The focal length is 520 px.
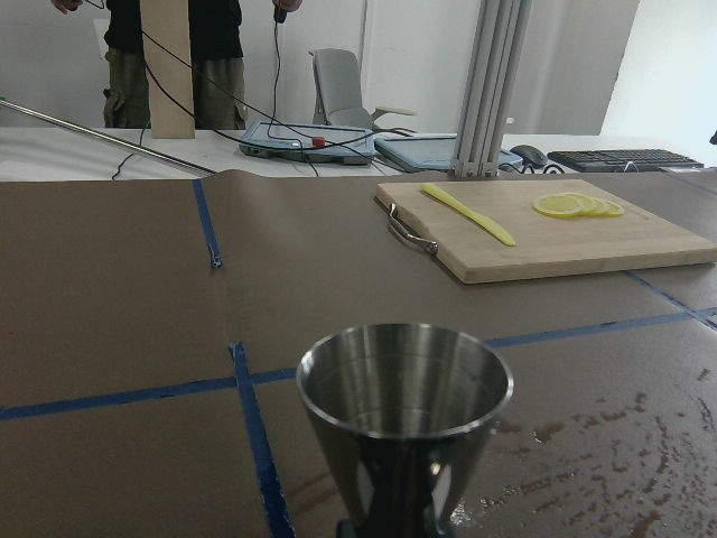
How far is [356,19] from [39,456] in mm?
2551

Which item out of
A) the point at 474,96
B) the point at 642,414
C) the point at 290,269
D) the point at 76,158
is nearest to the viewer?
the point at 642,414

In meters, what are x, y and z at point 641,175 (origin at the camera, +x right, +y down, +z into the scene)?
(0.488, -0.167, 0.900)

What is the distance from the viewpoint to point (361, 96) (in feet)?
7.866

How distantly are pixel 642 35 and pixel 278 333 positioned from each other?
251.1 centimetres

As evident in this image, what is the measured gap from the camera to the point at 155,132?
117.2 cm

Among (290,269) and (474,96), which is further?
(474,96)

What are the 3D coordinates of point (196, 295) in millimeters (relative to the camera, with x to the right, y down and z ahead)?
(-130, 19, 419)

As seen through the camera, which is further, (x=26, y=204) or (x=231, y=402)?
(x=26, y=204)

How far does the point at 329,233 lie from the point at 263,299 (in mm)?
149

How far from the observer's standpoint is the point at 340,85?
2212 millimetres

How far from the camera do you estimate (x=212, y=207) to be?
0.581 m

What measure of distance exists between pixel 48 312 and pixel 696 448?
44.5 centimetres

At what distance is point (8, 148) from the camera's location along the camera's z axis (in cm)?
102.2

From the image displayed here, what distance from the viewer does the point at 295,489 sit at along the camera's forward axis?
26.5cm

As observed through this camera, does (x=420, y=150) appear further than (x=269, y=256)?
Yes

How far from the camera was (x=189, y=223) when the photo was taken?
540 millimetres

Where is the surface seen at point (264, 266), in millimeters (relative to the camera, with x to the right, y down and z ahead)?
(-85, -5, 473)

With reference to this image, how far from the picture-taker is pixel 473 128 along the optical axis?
2.386ft

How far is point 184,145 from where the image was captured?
1.153 meters

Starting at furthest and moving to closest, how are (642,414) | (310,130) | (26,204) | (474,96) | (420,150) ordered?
1. (310,130)
2. (420,150)
3. (474,96)
4. (26,204)
5. (642,414)

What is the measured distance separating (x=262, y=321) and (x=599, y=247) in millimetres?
362

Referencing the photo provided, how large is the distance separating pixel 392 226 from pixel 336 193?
4.85 inches
